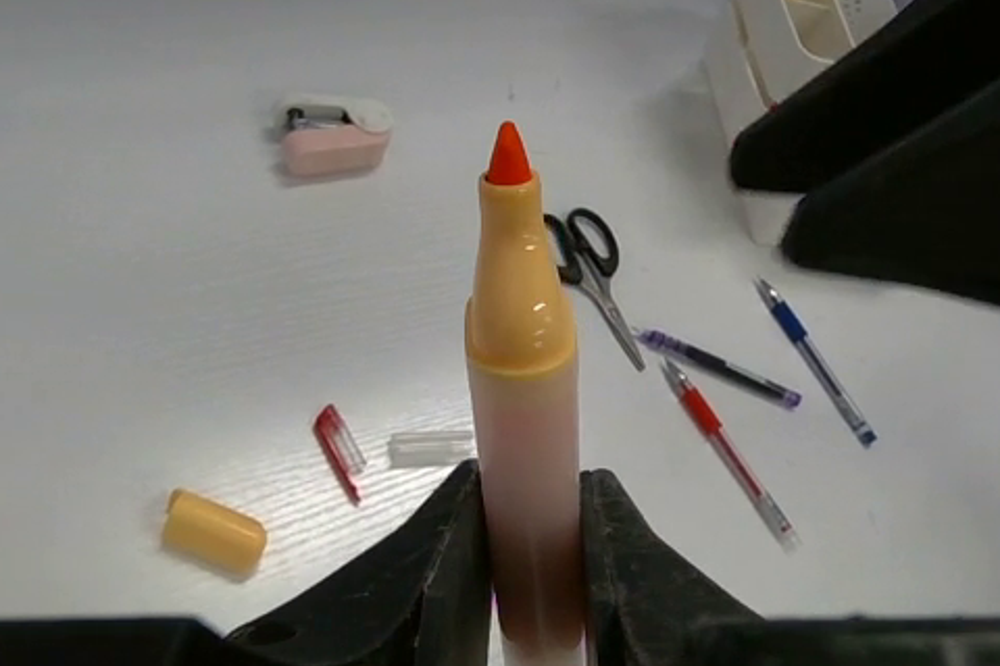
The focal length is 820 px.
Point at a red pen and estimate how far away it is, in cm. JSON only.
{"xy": [682, 386], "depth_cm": 49.7}
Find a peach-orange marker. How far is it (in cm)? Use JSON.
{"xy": [519, 313], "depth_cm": 9.5}
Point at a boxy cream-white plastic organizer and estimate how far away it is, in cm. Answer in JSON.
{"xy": [776, 42], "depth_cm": 51.2}
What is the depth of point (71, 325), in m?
0.368
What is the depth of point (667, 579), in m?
0.090
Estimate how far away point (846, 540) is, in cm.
49.8
